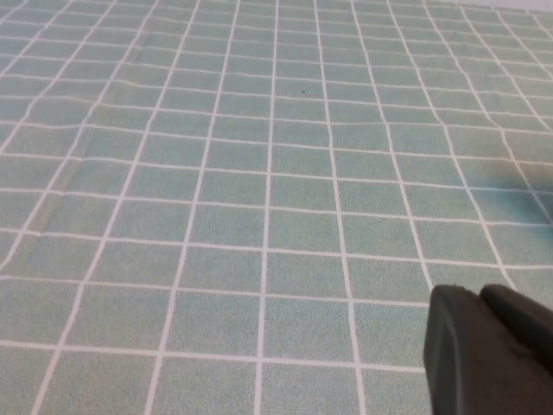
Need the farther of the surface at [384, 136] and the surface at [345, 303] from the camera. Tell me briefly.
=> The surface at [384, 136], by depth.
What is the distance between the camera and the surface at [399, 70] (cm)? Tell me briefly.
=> It's about 50.6 cm away.
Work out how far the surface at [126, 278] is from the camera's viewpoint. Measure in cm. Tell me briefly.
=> Looks like 28.0 cm.
